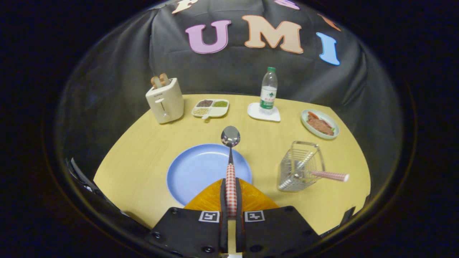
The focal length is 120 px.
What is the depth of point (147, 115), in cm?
54.5
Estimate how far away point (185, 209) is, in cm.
6.4
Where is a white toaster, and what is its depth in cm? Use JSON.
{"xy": [165, 100], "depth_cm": 39.5}
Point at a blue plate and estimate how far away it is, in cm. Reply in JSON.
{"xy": [195, 172], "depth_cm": 28.6}
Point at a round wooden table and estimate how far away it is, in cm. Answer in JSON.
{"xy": [140, 157], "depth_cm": 31.9}
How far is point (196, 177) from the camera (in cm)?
27.5
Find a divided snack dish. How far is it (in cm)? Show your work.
Position in the image: (211, 107)
Opposite edges: (192, 109), (228, 109)
Span in the image = 228 - 192 = 36 px
Physical span ≈ 16.8 cm
Depth = focal length * physical span / span in the image = 120 * 16.8 / 36 = 56.0 cm
